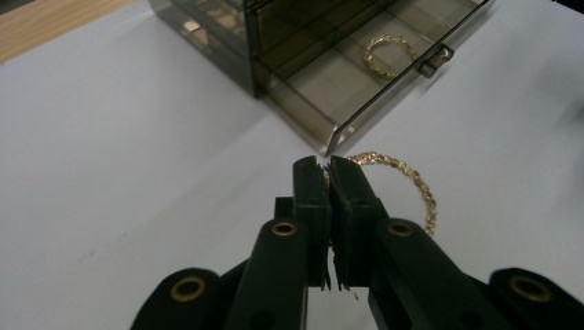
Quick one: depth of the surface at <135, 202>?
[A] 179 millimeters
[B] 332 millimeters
A

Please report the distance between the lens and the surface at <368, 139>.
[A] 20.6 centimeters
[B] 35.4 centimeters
A

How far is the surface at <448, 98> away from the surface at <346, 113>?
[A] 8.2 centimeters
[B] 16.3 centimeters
A

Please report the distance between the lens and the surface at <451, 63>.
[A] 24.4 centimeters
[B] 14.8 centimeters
A

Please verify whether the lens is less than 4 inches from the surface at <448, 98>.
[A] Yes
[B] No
B

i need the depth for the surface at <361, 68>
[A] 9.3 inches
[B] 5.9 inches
A

